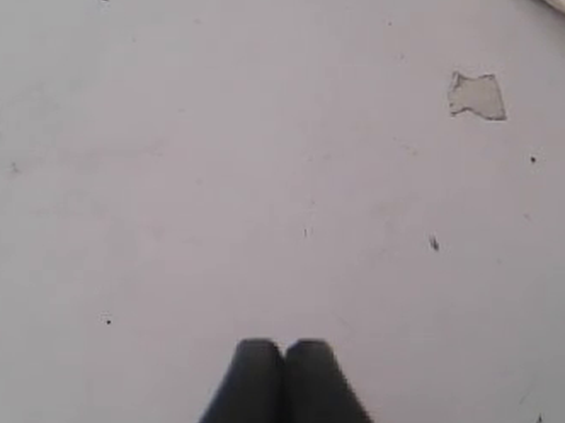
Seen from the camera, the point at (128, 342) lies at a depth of 8.8 in.
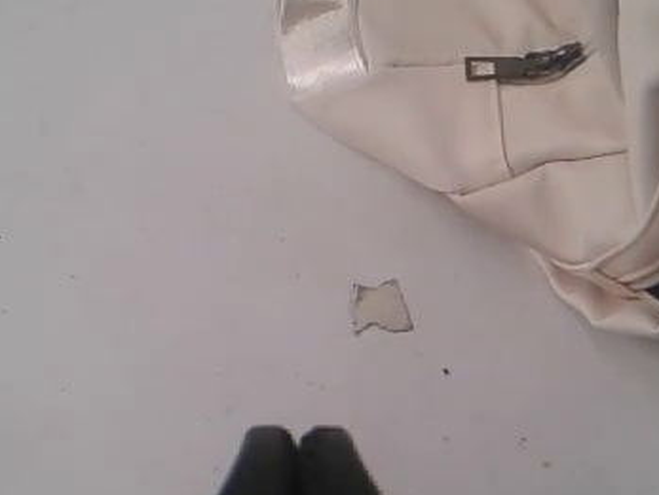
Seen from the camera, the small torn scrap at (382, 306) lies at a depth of 12.7 in.
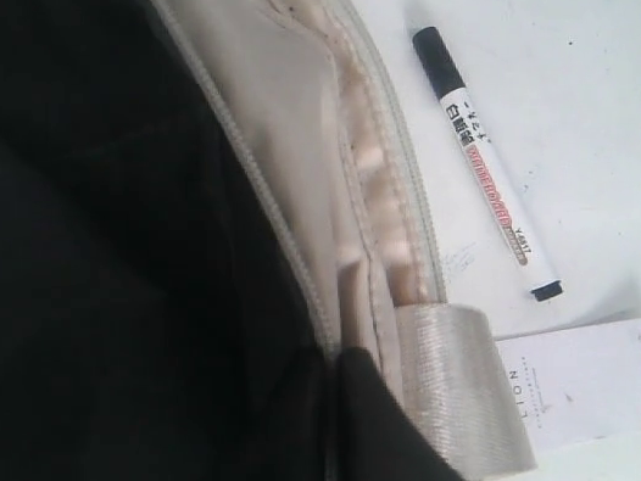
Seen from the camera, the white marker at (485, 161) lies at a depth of 10.5 in.
